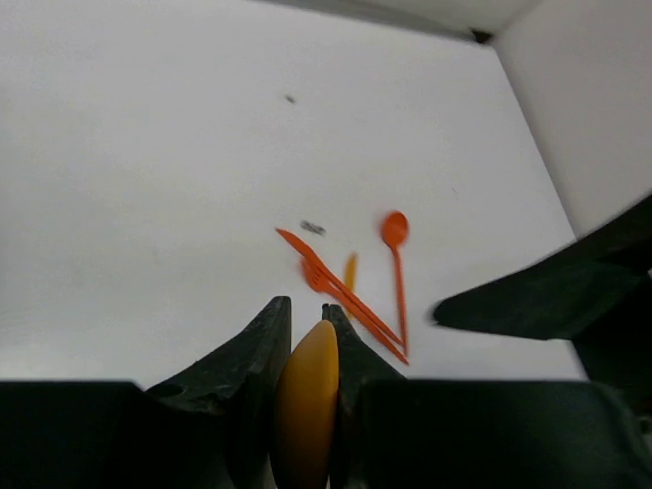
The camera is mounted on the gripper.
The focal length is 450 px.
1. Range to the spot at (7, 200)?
It's roughly 34.7 cm from the lens.
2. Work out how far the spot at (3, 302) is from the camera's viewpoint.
The spot at (3, 302) sits about 32.4 cm away.
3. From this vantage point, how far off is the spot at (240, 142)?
Estimated at 48.6 cm.
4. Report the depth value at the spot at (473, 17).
Depth: 86.8 cm.
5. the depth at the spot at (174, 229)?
The camera is 41.3 cm from the spot at (174, 229).
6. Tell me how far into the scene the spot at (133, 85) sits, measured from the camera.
Approximately 43.9 cm.
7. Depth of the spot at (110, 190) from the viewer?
Approximately 39.4 cm.
